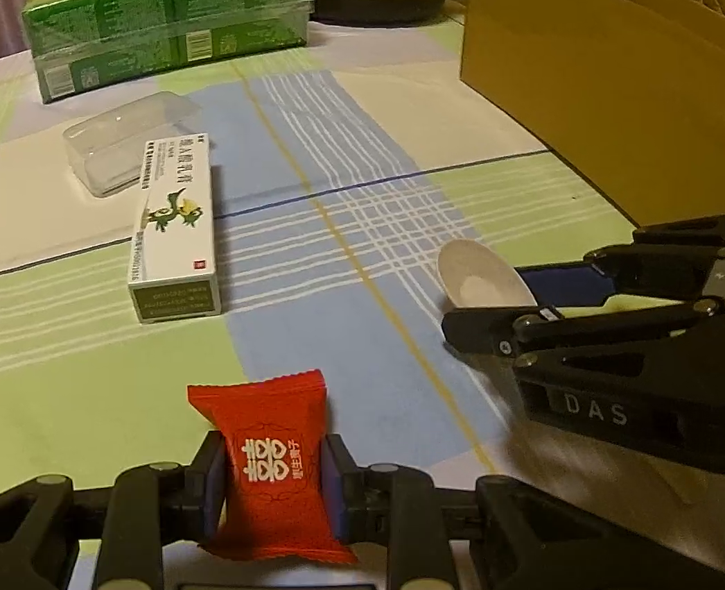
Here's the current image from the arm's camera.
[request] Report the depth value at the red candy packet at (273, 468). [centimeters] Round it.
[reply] 14 cm
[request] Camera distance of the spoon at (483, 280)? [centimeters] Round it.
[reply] 21 cm
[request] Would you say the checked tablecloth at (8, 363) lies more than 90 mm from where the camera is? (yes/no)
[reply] yes
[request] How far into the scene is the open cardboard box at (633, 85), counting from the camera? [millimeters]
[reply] 261 mm
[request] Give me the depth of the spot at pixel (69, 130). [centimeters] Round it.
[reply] 34 cm
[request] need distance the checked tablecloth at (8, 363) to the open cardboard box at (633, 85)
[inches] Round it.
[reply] 14 in
